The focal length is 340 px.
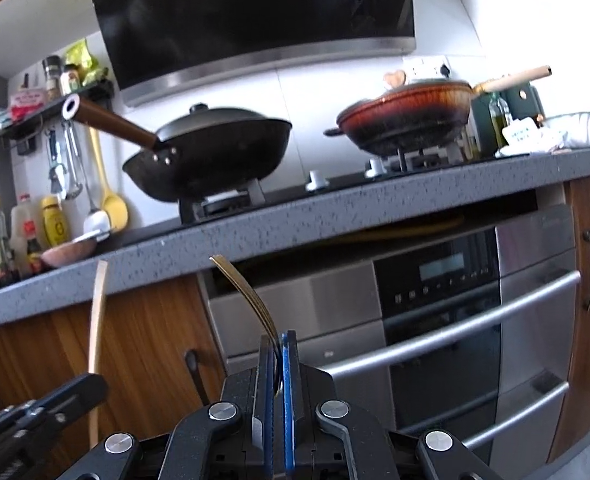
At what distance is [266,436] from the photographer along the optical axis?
0.08m

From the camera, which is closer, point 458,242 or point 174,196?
point 458,242

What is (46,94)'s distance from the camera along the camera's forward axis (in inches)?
30.63

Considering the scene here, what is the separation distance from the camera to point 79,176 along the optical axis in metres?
0.82

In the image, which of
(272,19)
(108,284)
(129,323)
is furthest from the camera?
(272,19)

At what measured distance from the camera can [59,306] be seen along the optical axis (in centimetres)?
32.4

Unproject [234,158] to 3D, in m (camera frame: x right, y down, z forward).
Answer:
(-0.105, -0.145, 0.573)

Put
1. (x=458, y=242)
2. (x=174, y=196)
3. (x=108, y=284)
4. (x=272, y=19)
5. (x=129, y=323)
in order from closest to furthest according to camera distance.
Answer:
(x=108, y=284)
(x=129, y=323)
(x=458, y=242)
(x=174, y=196)
(x=272, y=19)

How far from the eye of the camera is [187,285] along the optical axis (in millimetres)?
369

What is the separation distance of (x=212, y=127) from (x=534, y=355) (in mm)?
665

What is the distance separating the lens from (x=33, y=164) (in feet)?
2.71

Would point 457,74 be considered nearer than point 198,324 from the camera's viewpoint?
No

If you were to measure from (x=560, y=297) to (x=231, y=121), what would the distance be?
63.5 cm

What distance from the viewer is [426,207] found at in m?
0.36

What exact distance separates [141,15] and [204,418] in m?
0.96

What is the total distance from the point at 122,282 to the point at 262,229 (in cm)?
16.6

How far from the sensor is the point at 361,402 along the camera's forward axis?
40.5 centimetres

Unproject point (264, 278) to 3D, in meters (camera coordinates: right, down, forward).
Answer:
(-0.036, 0.046, 0.397)

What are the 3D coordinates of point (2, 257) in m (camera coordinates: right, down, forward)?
(-0.729, 0.028, 0.602)

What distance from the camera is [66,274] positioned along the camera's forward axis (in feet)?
1.05

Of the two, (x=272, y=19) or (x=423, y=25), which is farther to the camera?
(x=423, y=25)

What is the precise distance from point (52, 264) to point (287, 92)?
0.80 m

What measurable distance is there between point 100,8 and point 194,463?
99.9cm
